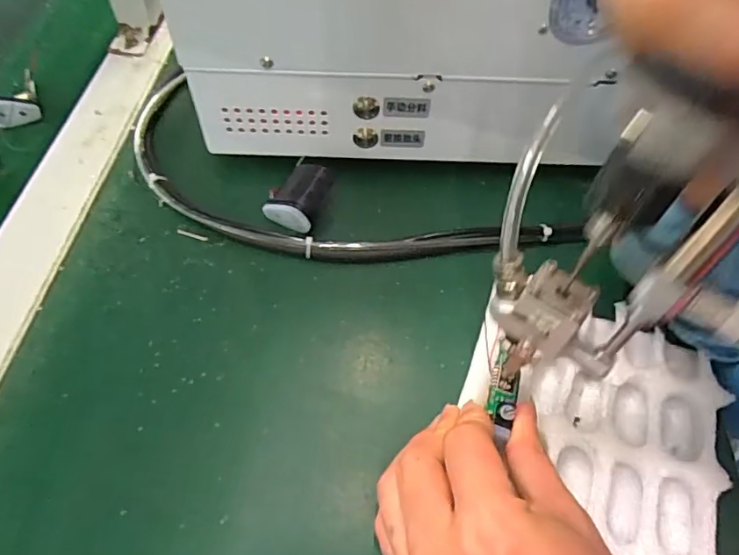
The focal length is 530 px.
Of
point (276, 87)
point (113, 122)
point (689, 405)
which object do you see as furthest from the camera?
point (113, 122)

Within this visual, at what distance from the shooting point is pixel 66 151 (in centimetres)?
38.5

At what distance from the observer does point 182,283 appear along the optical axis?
1.081ft

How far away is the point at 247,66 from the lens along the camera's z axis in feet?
1.031

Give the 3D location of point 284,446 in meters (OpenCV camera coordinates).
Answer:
(-0.044, 0.088, 0.276)

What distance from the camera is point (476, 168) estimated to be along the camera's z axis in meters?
0.380

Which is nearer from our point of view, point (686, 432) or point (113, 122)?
point (686, 432)

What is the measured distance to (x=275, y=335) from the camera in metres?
0.312

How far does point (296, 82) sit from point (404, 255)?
126mm

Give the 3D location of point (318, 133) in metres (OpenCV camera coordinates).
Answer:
(-0.035, -0.097, 0.357)

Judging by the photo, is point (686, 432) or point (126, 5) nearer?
point (686, 432)

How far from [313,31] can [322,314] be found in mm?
166

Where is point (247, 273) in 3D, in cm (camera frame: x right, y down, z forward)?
(-7.7, -0.2, 33.5)

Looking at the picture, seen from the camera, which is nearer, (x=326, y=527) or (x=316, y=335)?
(x=326, y=527)

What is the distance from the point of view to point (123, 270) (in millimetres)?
333

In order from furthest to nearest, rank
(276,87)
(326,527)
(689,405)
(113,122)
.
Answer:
(113,122) > (276,87) > (689,405) > (326,527)

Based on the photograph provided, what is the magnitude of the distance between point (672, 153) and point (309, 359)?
0.222m

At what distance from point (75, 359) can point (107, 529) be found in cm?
9.7

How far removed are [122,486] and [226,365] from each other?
77mm

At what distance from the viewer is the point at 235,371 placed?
0.978 ft

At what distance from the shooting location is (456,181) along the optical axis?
383 mm

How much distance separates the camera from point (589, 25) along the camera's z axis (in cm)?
29.5

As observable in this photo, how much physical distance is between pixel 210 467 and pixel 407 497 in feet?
0.361
